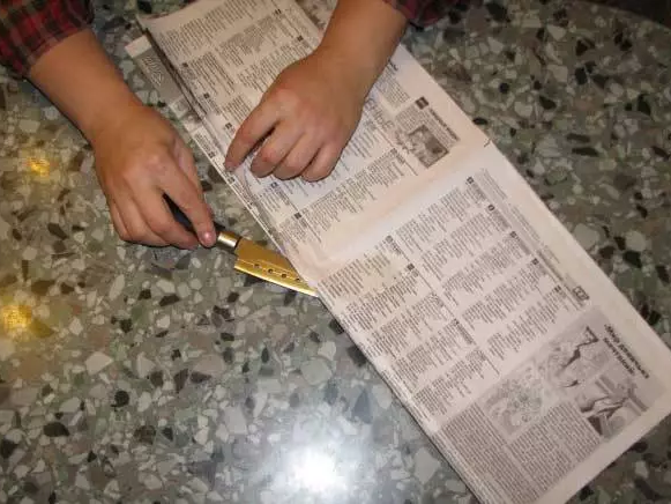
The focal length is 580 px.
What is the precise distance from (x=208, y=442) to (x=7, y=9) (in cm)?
46

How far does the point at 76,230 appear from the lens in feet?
1.94

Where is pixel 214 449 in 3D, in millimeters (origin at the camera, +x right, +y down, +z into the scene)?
(-115, 186, 546)

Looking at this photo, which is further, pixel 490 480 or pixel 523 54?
pixel 523 54

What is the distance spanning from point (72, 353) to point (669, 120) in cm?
67

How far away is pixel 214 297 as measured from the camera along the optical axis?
0.58 metres

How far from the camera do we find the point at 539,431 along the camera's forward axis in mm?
563

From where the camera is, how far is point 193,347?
0.57m

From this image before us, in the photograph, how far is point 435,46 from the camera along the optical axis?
65 centimetres

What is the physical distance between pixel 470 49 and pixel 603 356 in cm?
36

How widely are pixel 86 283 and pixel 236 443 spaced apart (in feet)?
0.71

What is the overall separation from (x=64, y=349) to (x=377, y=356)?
1.00ft

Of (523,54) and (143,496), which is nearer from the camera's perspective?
(143,496)

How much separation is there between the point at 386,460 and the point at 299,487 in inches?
3.4

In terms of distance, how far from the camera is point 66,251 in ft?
1.92

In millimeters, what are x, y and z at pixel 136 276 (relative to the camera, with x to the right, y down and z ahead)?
(-200, 25, 582)

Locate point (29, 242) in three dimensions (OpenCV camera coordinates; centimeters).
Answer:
(-31, -1, 58)

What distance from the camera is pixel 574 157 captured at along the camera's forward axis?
0.63m

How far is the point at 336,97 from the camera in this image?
0.58 meters

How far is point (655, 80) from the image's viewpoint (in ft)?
2.10
